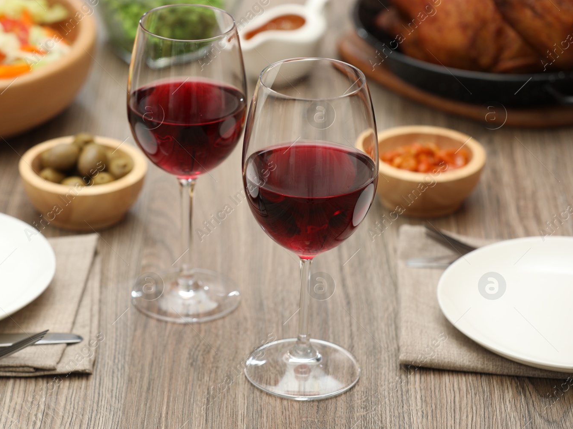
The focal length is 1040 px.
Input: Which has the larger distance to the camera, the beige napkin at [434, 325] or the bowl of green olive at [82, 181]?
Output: bowl of green olive
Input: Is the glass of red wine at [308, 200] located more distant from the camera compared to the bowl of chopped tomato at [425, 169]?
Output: no
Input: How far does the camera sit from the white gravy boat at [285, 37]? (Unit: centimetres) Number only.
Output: 102.3
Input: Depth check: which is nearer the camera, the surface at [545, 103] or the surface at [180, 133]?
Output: surface at [180, 133]
